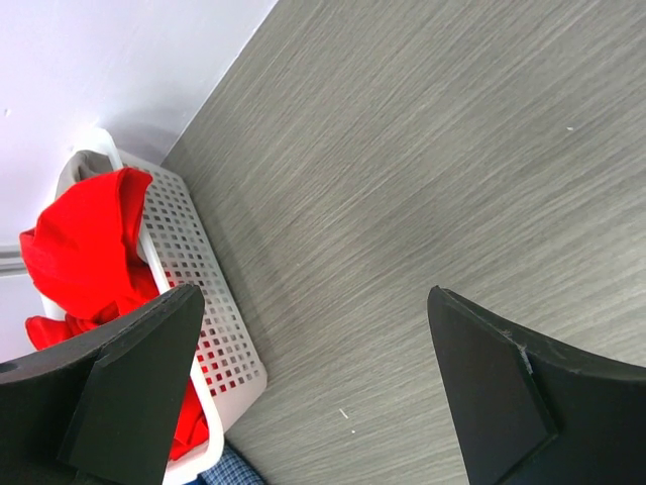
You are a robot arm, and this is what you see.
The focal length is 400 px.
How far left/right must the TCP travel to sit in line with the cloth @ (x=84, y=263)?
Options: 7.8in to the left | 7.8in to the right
7.8in to the left
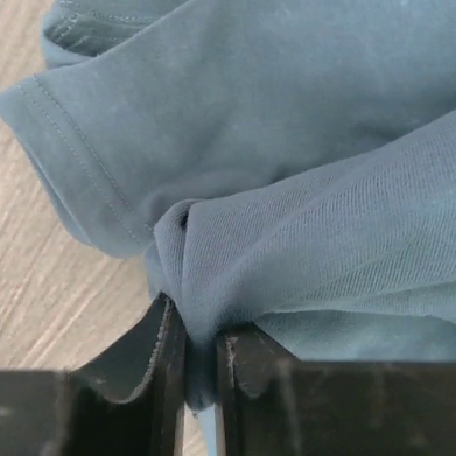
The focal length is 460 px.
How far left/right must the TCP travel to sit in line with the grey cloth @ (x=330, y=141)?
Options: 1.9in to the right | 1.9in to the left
1.9in to the right
